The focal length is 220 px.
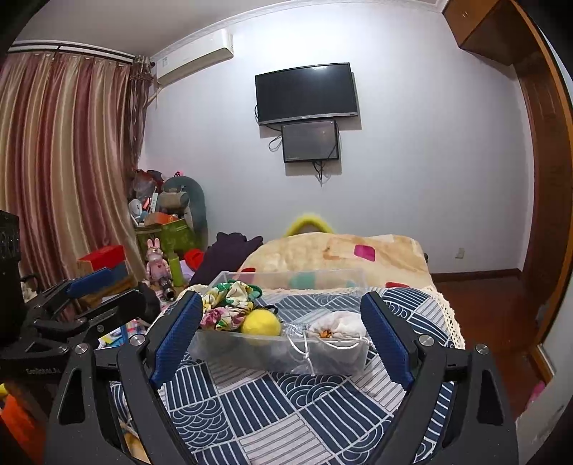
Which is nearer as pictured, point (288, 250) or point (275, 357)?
point (275, 357)

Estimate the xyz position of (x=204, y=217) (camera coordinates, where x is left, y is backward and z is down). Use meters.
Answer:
(0.643, -1.796, -0.168)

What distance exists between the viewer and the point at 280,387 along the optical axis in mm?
225

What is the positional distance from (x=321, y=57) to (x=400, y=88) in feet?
2.071

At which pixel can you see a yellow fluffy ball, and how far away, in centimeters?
(261,322), 24.5 centimeters

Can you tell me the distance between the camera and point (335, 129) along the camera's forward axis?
53.11 inches

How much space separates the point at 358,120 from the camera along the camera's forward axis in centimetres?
134.4

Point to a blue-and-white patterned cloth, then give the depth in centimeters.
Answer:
(287, 404), 19.8 centimeters

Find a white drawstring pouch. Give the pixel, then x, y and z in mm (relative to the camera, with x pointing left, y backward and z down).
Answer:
(337, 327), at (-60, -216, 96)

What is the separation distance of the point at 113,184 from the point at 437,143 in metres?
2.572

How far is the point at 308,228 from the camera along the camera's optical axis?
5.473 feet

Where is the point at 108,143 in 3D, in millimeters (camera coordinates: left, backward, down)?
(1468, -1340, -805)

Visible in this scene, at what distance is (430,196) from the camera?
1345 mm

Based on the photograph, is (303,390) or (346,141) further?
(346,141)

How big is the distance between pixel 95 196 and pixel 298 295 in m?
1.828

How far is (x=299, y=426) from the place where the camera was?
16.6 centimetres

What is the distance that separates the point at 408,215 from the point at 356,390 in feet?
5.075

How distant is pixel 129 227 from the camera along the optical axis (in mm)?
1547

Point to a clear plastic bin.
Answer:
(229, 354)

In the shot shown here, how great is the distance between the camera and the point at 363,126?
4.421ft

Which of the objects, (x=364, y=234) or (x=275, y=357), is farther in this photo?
(x=364, y=234)
